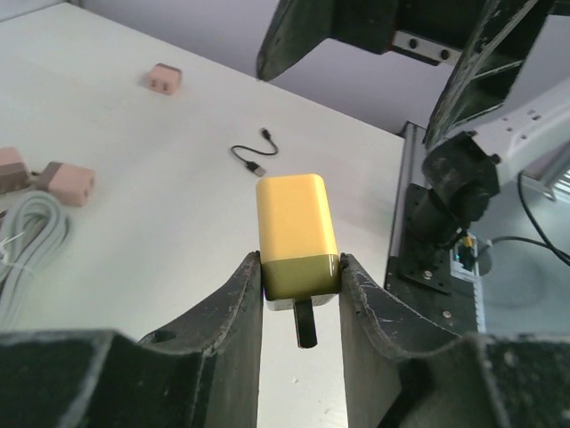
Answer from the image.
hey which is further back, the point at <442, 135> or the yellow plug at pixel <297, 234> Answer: the point at <442, 135>
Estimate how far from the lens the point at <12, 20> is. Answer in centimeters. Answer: 66.5 centimeters
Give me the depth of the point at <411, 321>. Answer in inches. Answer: 3.0 inches
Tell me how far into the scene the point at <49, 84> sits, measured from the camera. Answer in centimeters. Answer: 56.8 centimeters
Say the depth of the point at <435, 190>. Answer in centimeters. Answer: 45.2 centimeters
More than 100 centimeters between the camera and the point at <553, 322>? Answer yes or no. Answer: no
